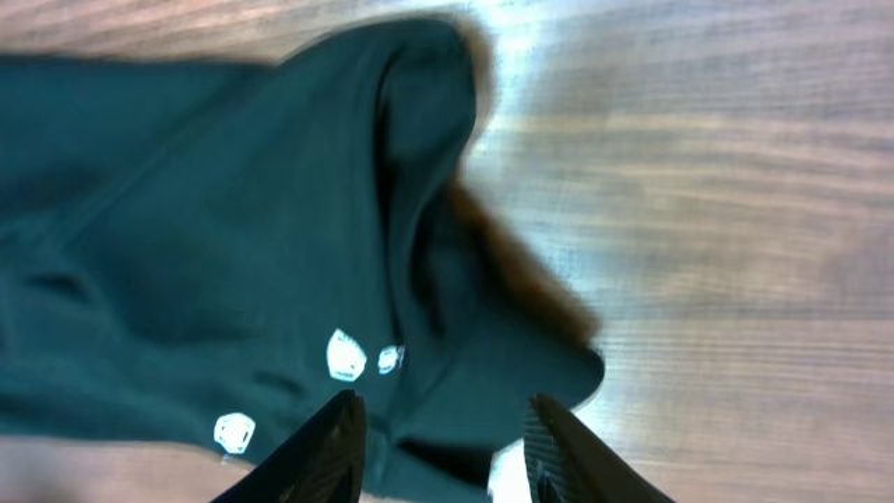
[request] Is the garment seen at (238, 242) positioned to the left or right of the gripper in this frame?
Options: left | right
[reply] left
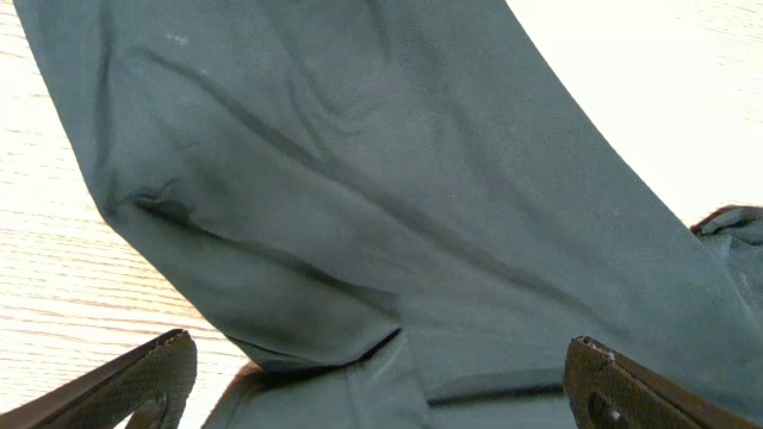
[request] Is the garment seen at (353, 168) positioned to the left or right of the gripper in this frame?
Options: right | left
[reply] left
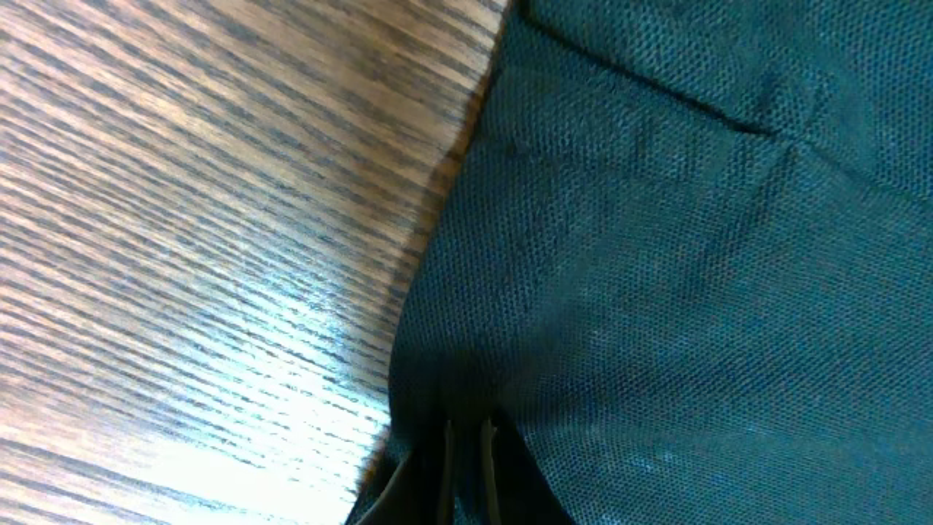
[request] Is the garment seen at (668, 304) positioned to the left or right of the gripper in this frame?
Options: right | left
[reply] right
